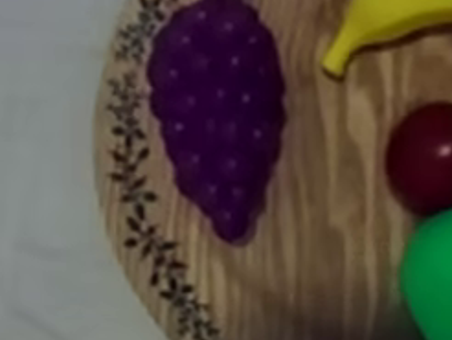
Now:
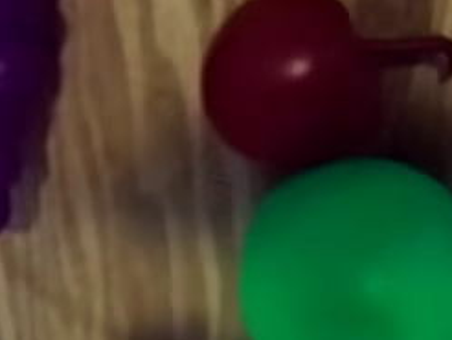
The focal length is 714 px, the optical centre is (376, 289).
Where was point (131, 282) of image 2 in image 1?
[316, 284]
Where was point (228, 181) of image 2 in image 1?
[388, 222]
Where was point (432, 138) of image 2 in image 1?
out of view
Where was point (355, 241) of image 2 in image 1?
out of view
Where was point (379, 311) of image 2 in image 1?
out of view
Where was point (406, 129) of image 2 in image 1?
out of view
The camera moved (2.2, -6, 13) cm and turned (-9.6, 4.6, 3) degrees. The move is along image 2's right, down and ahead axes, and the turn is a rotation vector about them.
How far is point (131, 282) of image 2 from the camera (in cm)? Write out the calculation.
In image 1: (316, 284)
Lens distortion: too large to triangulate
Depth: about 23.8 cm
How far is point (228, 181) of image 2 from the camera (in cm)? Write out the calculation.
In image 1: (388, 222)
Lens distortion: small
With the camera's turn undone = (388, 222) rotated by (9.6, -4.6, -3) degrees = (323, 99)
Disparity in x = 323 - 228 = 95 px
Pixels from centre = 323 - 376 = -53 px
Depth = (focal length * move right - pixels from centre * move ahead) / disparity = (714 * 2.2 - (-53) * 13) / 95 = (1570.8 - (-689)) / 95 = 2259.8 / 95 = 23.8 cm
